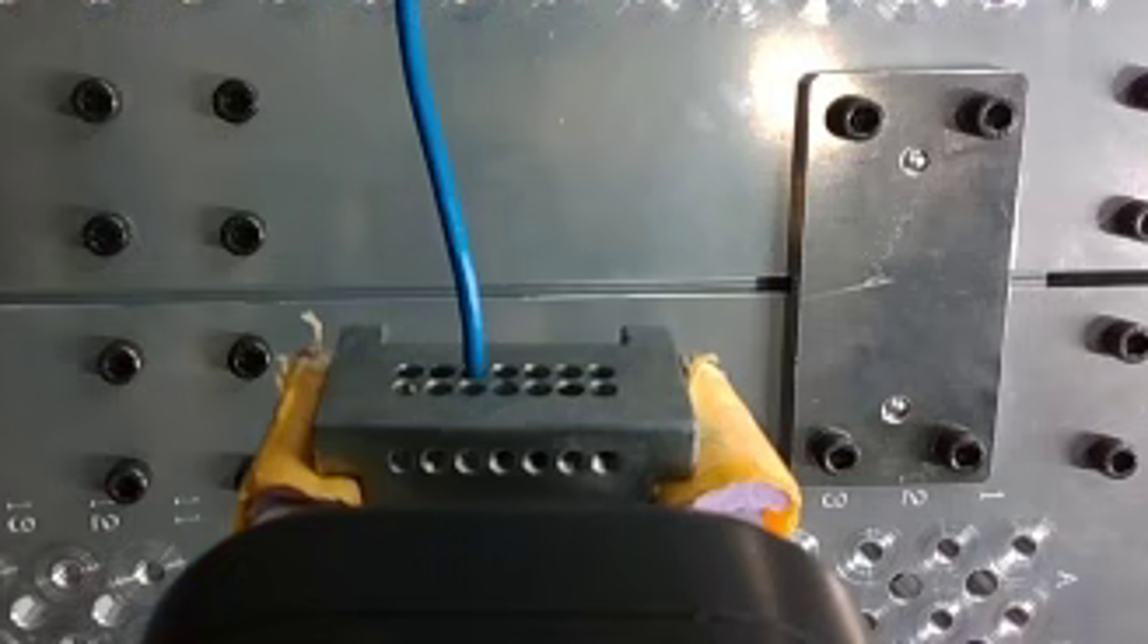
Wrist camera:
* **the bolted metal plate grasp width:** 51mm.
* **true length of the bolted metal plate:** 100mm.
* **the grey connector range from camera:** 115mm.
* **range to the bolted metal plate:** 249mm.
